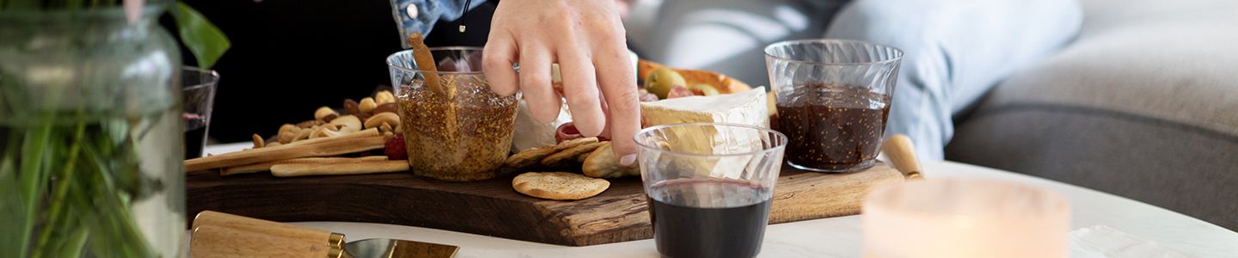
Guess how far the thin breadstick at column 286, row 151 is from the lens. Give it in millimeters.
about 1218 millimeters

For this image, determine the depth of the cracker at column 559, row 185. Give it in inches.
about 45.5 inches

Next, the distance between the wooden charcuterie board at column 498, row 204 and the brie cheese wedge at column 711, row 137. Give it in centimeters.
about 15.4 centimeters

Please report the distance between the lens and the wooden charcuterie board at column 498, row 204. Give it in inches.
about 45.2 inches

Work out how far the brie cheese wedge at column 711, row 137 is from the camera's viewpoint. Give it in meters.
about 1.097 meters

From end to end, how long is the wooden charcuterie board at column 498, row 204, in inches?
about 19.1 inches

